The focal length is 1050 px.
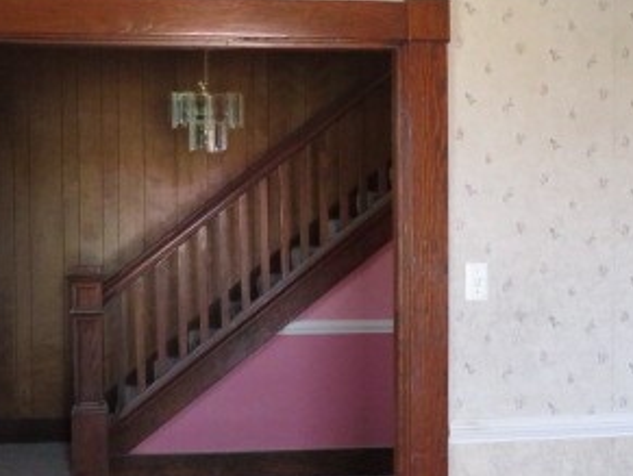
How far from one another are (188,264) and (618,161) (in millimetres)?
3442

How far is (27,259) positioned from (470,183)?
4.29 metres

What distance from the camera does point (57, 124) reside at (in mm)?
6792

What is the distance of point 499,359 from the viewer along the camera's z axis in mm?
3322

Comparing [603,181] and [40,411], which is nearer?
[603,181]

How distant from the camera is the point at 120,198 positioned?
22.4 feet

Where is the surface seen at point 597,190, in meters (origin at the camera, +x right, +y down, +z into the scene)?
(0.89, -0.15, 3.35)

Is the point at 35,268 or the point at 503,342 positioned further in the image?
the point at 35,268

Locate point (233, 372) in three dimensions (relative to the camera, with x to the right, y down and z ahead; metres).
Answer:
(-0.49, 0.80, 6.17)

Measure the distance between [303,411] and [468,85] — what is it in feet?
11.0

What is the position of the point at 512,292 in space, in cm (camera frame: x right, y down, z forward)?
(62, 17, 331)

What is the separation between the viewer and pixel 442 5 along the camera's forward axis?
323 centimetres

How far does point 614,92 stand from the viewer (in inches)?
132

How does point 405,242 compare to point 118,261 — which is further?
point 118,261

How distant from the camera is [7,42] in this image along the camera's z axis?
3181 mm

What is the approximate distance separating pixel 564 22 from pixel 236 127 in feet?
11.5

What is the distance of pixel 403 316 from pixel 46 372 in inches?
165

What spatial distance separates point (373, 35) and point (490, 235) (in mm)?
720

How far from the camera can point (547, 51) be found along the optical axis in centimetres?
331

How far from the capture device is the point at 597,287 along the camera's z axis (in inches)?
132

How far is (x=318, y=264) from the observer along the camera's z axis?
6.25 metres
